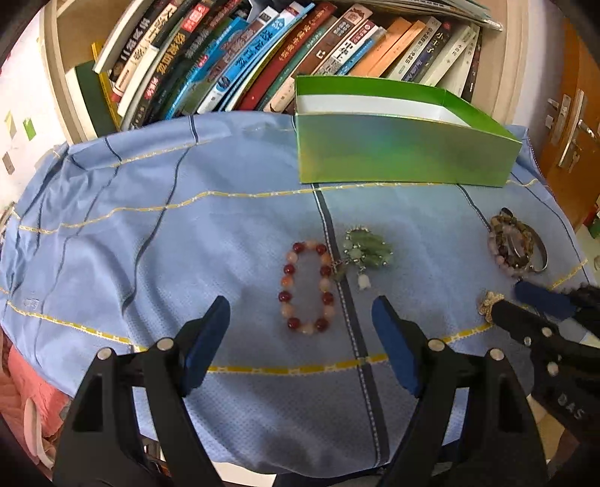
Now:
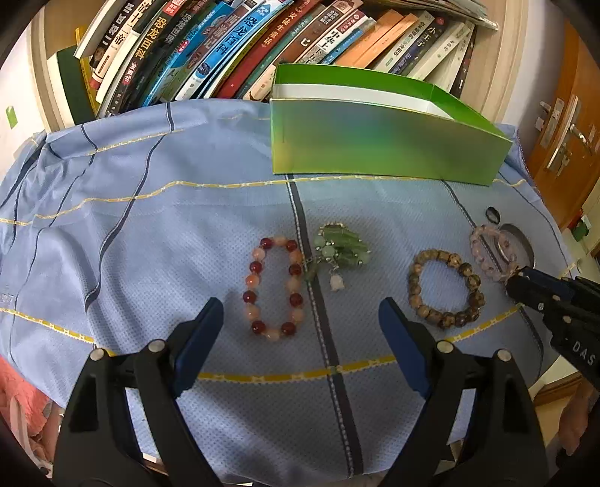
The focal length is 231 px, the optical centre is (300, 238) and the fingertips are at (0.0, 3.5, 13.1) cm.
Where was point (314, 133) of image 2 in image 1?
[338, 145]
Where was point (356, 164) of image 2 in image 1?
[377, 172]
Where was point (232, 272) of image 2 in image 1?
[267, 275]
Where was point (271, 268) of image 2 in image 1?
[303, 270]
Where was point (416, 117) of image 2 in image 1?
[430, 125]
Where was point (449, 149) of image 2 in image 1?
[462, 155]
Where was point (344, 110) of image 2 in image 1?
[364, 122]
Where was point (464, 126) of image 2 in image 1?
[476, 131]
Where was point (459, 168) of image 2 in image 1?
[473, 171]
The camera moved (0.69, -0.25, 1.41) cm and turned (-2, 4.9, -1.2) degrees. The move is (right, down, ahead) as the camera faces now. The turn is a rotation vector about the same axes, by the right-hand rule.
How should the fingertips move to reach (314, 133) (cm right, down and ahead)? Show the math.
Match in image 1: (338, 145)
Lens distortion: small
Corrected for the turn = (338, 145) rotated by (2, -4.9, 1.2) degrees = (320, 137)
Disparity in x = 320 − 314 = 6 px, too small to triangulate
Depth by eye ≈ 17.3 cm
Right of the camera ≈ 1.2 cm
Down from the camera ≈ -8.5 cm
From the fingertips = (right, down, depth) − fingertips = (1.2, -8.5, 17.3) − (0.0, 3.5, 13.1) = (1.2, -12.0, 4.2) cm
Would the fingertips close on that exact spot? no
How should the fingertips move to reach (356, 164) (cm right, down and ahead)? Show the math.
Match in image 1: (377, 172)
Lens distortion: small
Corrected for the turn = (377, 172) rotated by (2, -4.9, 1.2) degrees = (358, 166)
Disparity in x = 358 − 356 = 2 px, too small to triangulate
Depth by eye ≈ 20.0 cm
Right of the camera ≈ 5.2 cm
Down from the camera ≈ -6.7 cm
From the fingertips = (right, down, depth) − fingertips = (5.2, -6.7, 20.0) − (0.0, 3.5, 13.1) = (5.2, -10.2, 6.9) cm
Would the fingertips close on that exact spot? no
